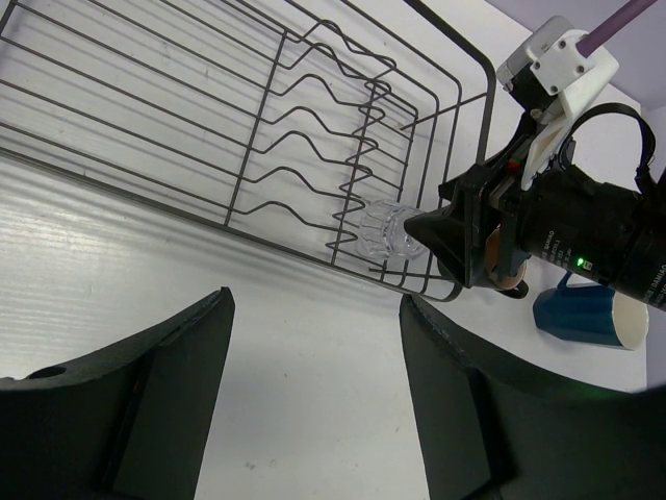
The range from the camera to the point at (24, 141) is 303 mm.
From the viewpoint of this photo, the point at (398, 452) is 442 mm away.
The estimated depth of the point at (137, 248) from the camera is 334 mm.
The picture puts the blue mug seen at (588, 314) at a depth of 496 mm.
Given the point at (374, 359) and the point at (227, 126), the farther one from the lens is the point at (374, 359).
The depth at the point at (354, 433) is 418 mm.
